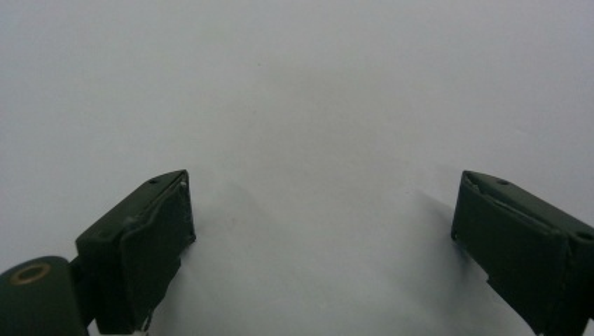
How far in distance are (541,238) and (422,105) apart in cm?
7.8

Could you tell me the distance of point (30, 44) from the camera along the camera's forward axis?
0.14 meters

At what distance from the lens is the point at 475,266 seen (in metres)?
0.10

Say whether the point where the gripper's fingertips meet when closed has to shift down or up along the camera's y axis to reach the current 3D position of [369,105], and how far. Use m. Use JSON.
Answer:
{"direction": "up", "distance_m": 0.032}

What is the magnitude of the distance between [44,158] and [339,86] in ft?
0.39

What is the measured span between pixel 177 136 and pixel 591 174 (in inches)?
6.22

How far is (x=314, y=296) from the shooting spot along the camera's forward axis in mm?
92

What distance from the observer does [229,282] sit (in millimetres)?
94

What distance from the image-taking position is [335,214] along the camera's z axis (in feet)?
0.34

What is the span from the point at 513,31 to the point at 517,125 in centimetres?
6.0

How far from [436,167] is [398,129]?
0.02m

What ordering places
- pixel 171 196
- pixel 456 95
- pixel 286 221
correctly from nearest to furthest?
pixel 171 196 → pixel 286 221 → pixel 456 95

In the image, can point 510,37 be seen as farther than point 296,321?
Yes

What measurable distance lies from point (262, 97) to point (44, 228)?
0.09 m

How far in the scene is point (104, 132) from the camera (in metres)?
0.12

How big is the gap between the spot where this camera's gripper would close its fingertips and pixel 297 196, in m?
0.01

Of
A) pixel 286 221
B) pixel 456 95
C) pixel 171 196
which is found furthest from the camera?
pixel 456 95

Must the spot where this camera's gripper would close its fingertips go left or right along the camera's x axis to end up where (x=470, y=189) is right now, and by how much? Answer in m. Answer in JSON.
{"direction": "right", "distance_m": 0.037}

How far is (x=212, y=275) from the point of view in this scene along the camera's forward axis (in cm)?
9.5

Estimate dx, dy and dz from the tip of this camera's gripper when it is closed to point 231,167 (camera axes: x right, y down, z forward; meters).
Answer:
(-0.033, -0.007, 0.000)

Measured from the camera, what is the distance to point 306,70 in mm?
136

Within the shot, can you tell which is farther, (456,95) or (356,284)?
(456,95)

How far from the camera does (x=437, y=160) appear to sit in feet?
0.38

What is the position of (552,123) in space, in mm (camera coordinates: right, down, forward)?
(105, -18, 124)

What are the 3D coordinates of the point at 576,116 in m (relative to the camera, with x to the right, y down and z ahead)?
(0.117, -0.021, 0.126)

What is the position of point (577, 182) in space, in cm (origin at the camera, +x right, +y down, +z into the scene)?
(10.4, 0.6, 11.2)
